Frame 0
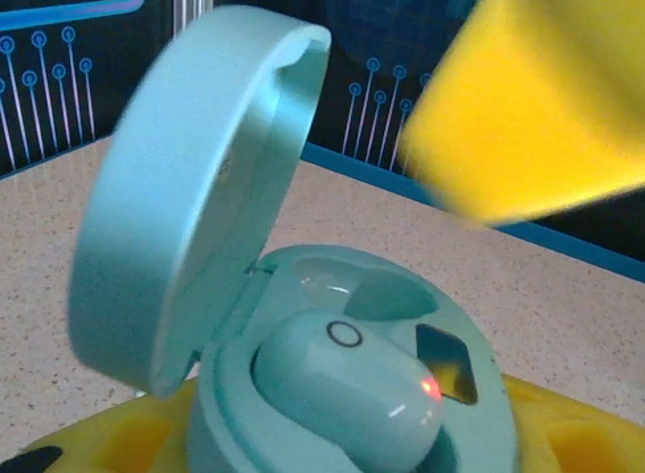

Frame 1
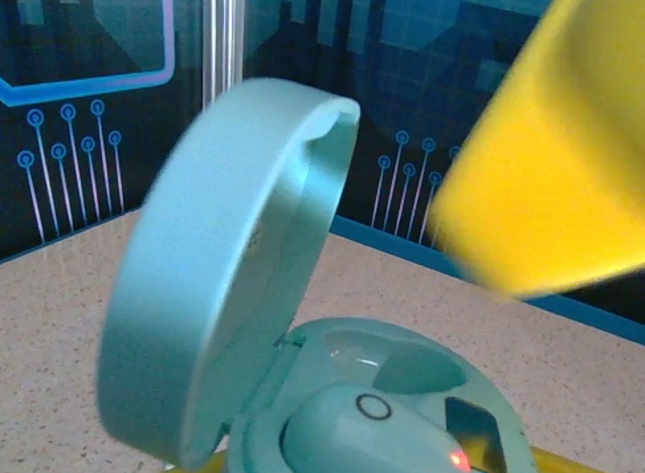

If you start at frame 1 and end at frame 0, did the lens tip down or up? Down
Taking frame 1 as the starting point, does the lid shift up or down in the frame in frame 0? Up
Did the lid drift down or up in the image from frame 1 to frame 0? Up
